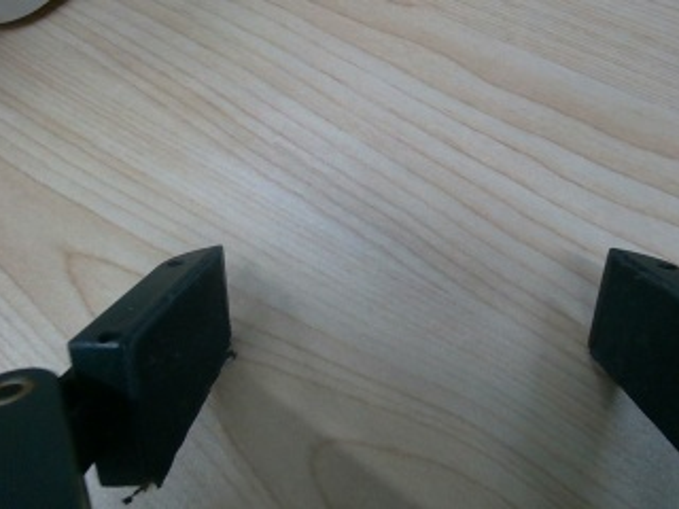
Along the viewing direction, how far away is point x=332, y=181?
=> 12.4 centimetres.
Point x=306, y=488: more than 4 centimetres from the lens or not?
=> Yes.
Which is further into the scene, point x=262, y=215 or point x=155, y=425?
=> Point x=262, y=215.
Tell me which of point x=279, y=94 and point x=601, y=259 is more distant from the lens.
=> Point x=279, y=94.
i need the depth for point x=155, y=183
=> 12.7 centimetres.
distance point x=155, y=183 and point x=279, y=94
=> 4.5 centimetres.
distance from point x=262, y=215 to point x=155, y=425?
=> 6.4 centimetres.
